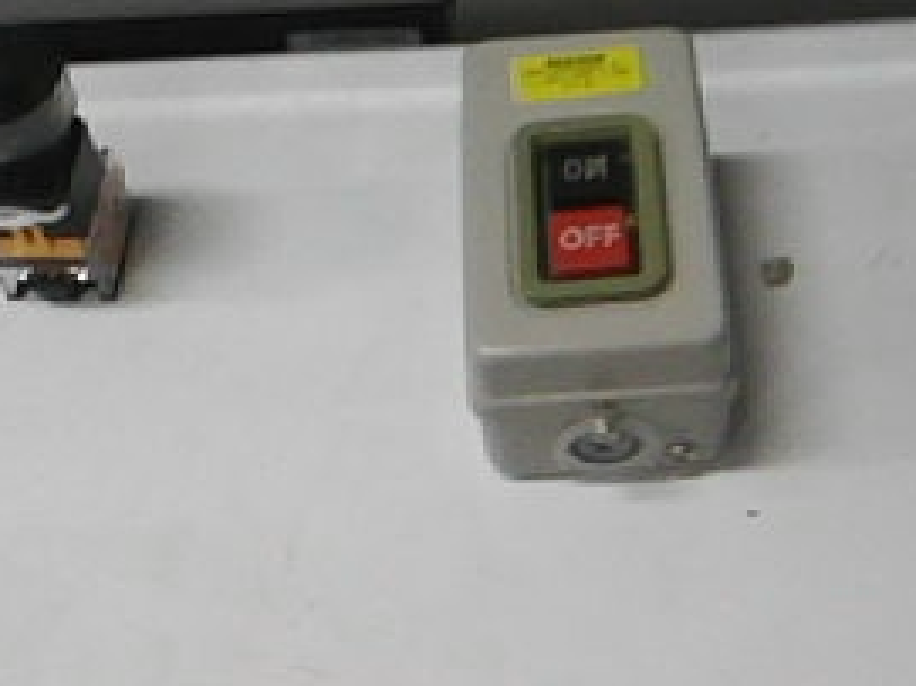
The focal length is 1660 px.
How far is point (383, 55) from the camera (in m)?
0.476
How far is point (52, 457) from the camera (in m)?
0.404
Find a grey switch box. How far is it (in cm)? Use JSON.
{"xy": [599, 295], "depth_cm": 35.4}
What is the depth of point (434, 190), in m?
0.446
